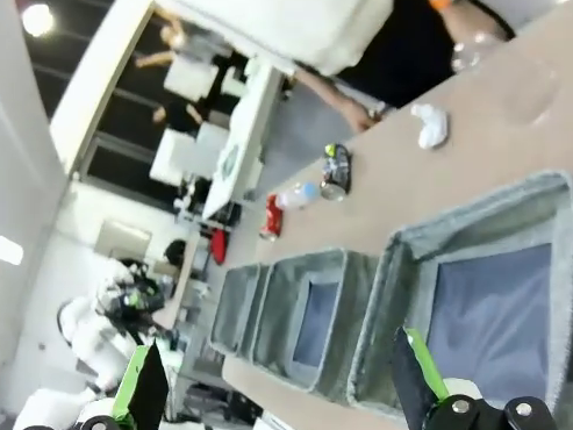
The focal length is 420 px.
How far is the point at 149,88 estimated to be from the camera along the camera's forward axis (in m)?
6.269

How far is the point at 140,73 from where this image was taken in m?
6.219

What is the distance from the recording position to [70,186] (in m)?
5.941

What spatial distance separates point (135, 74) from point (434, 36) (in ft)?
20.791

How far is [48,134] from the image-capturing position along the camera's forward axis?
4.350 m

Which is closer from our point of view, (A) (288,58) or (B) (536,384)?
(B) (536,384)

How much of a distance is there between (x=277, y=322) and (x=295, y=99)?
4.196 meters

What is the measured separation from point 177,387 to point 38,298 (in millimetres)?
4423

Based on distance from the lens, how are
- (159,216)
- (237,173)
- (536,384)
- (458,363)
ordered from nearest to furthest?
(536,384) < (458,363) < (237,173) < (159,216)

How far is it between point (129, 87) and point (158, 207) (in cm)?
196.5

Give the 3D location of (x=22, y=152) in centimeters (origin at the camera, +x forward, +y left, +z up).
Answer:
(368.9, 264.4, 65.9)

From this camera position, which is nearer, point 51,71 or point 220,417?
point 220,417

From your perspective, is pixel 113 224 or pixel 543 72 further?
pixel 113 224

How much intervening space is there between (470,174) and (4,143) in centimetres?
380.3

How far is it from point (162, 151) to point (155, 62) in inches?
65.11

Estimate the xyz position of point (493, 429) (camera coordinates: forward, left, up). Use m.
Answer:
(0.085, -0.051, -0.051)

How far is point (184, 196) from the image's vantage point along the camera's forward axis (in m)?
5.637

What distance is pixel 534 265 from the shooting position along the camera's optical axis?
37.2cm

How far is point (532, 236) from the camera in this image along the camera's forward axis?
37.5 centimetres

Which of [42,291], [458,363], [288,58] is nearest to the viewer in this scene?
[458,363]

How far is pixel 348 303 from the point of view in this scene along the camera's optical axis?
1.903 feet

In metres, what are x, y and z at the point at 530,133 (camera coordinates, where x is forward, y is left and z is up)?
(0.438, -0.287, 0.098)

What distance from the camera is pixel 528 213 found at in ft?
1.189
